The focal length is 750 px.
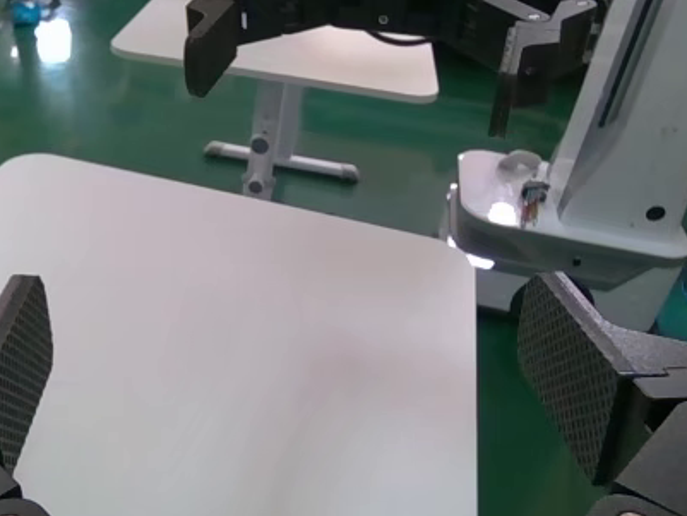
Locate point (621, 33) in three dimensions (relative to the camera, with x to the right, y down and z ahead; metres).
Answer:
(0.604, -0.499, 1.753)

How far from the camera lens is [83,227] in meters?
0.82

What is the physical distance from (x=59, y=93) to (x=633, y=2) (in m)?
2.02

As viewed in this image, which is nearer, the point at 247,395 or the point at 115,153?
the point at 247,395

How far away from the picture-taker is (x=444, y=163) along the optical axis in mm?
2883

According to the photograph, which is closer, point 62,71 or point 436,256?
point 436,256

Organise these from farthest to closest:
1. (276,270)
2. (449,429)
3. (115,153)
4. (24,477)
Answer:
1. (115,153)
2. (276,270)
3. (449,429)
4. (24,477)

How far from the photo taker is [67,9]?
3572mm

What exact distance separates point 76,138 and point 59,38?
1.01 m

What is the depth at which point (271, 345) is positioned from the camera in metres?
0.71

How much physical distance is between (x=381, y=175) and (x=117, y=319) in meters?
2.10

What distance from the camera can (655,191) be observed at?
6.271ft

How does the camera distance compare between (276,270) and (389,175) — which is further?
(389,175)

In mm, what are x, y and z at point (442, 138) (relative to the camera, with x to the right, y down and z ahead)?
(381, -482, 3078)

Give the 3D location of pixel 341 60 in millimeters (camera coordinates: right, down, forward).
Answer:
(-9, -374, 1426)

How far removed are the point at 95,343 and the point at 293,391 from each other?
18.8cm

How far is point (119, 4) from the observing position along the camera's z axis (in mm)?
3747

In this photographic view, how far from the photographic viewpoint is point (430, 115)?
10.713 feet

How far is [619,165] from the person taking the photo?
1.88 m

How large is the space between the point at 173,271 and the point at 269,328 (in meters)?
0.13

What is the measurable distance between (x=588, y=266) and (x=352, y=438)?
4.838 ft

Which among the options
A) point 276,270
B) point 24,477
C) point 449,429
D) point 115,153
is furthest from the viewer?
point 115,153

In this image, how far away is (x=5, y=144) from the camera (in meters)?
2.37
